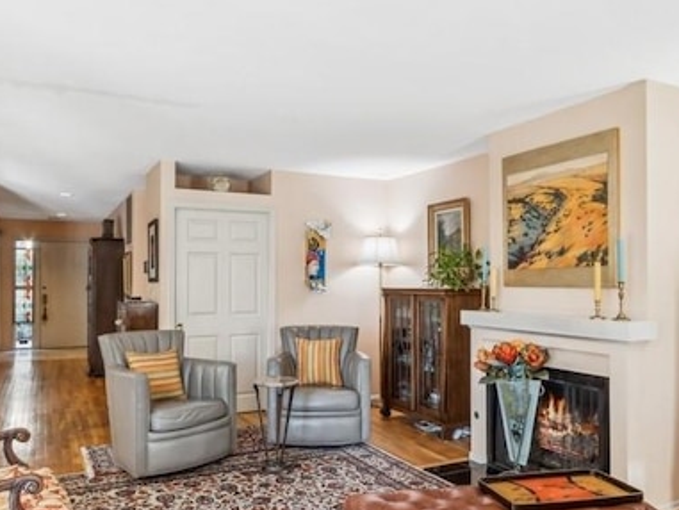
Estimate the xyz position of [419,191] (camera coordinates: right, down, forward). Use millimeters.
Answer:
(812, -630, 5931)

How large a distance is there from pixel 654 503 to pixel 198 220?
14.1 ft

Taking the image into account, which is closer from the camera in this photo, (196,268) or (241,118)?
(241,118)

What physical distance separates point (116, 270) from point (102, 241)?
0.44 metres

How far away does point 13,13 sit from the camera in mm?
2528

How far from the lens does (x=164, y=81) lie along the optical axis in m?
3.34

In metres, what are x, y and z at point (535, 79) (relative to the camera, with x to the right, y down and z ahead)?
(1.07, -0.96, 3.22)

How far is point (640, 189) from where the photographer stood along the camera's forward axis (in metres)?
3.23

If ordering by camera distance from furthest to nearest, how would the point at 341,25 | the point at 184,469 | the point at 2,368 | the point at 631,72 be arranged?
the point at 2,368, the point at 184,469, the point at 631,72, the point at 341,25

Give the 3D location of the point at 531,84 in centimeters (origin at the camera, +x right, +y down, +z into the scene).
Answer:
(108, -95, 331)

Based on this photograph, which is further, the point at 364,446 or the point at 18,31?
the point at 364,446

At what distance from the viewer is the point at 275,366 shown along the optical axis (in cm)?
450

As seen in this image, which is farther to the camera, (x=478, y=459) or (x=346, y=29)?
(x=478, y=459)

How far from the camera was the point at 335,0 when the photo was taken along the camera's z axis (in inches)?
93.6

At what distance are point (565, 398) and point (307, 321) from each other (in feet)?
9.77

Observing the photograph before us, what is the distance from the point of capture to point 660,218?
3.21 meters

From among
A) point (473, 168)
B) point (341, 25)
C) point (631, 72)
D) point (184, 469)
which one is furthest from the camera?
point (473, 168)

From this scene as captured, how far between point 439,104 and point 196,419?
256 cm

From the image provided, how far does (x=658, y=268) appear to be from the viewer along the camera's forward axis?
3.20 metres

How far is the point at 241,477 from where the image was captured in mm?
3750

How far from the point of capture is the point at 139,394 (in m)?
3.71

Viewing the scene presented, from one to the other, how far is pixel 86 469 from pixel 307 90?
9.36 ft

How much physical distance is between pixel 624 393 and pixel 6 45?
3.59 m
